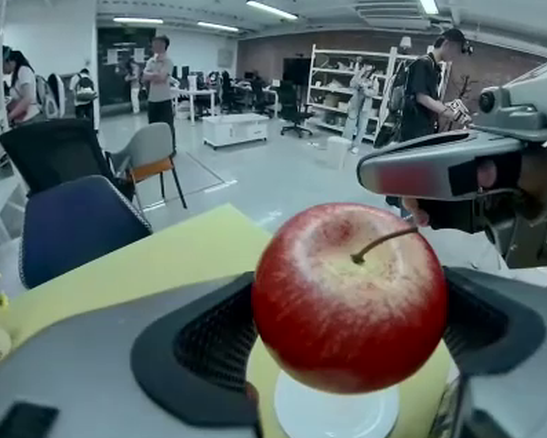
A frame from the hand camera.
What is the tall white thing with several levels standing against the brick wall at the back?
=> A shelving unit
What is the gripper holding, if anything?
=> A red apple
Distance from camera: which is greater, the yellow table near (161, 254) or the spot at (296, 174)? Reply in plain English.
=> Between the yellow table near (161, 254) and the spot at (296, 174), the more distant from the lens is the spot at (296, 174).
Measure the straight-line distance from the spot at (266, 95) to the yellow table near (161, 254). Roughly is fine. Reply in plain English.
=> Taking depth into account, the spot at (266, 95) and the yellow table near (161, 254) are 5.8 m apart.
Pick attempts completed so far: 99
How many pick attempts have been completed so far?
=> 99 pick attempts
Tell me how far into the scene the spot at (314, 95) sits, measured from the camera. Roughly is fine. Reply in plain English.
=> The z-distance from the camera to the spot at (314, 95) is 4.4 m.
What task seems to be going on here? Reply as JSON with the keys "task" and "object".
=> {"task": "picking up or placing a piece of fruit", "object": "red apple"}
